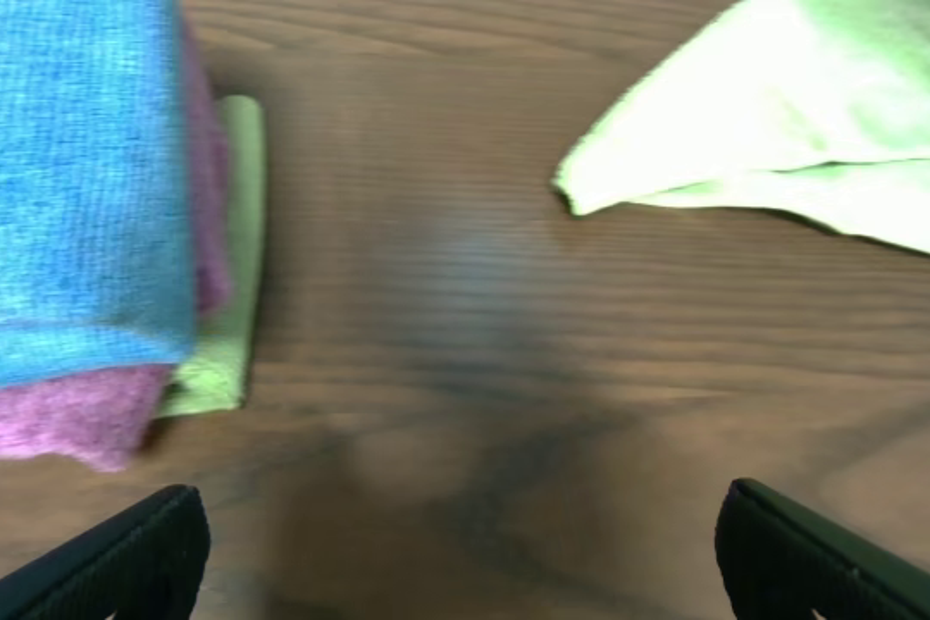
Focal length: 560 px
The fingertips would draw level with the purple cloth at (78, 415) after a forward move of 42 millimetres.
The horizontal offset in the image from the tool tip to the purple cloth is 93 millimetres left.
